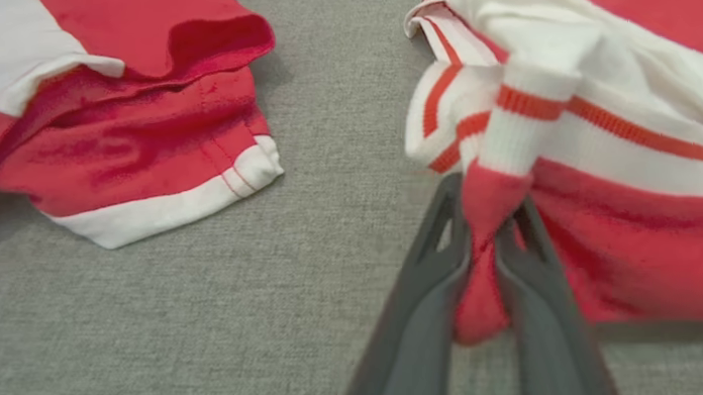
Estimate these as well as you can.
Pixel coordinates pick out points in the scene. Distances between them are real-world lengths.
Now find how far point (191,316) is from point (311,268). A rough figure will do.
approx. 0.04 m
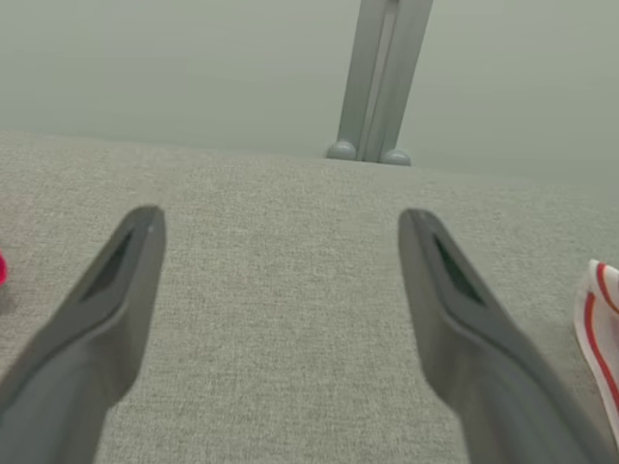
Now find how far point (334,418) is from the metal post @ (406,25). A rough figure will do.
approx. 0.56 m
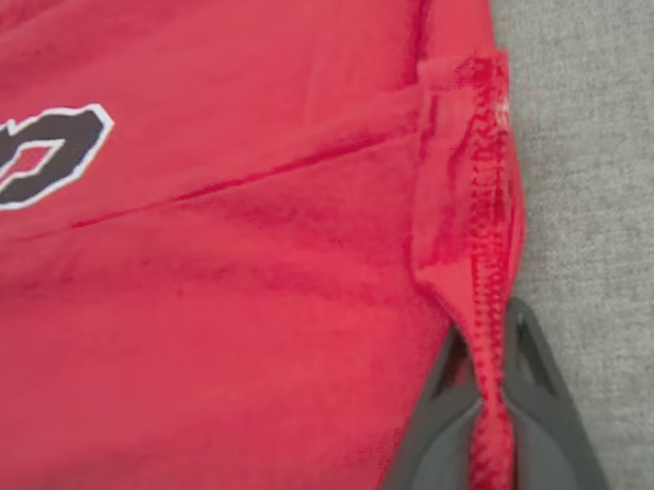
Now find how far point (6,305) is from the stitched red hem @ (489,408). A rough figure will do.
approx. 0.13 m
